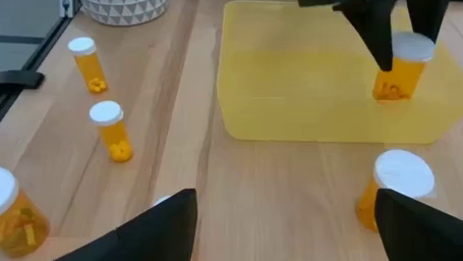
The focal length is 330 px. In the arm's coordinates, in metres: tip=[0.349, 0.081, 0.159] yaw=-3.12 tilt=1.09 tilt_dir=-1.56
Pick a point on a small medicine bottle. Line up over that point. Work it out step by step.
Small medicine bottle: at (395, 72)
Going straight down, the gripper lands: below the picture
Error right in the picture ≈ 0.128 m
Error up in the picture ≈ 0.206 m
Picture right, in the arm's axes = (cos(yaw), sin(yaw)) = (cos(-3.12), sin(-3.12)) = (-1.000, -0.022)
Picture up, in the arm's axes = (-sin(yaw), cos(yaw)) = (0.022, -1.000)
Move = error right × picture right + error up × picture up = 0.128 × (-1.000, -0.022) + 0.206 × (0.022, -1.000) = (-0.123, -0.209) m
Target = tip + move = (0.349, 0.081) + (-0.123, -0.209) = (0.226, -0.128) m
Length of the move = √((-0.123)² + (-0.209)²) = 0.243 m
Lined up already (within 0.02 m)? 0.243 ≥ 0.02, so no
